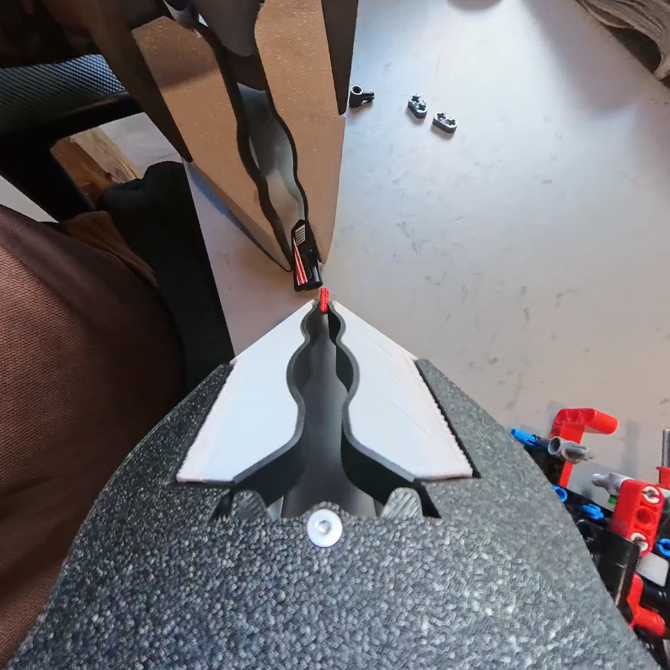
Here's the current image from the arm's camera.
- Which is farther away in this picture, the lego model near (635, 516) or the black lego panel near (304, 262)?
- the black lego panel
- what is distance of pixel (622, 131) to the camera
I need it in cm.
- 17.5 cm
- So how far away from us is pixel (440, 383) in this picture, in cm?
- 8.9 cm
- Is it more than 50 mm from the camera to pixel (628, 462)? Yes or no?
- yes
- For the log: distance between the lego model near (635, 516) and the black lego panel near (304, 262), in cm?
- 16.3 cm
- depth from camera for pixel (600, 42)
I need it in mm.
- 191 mm
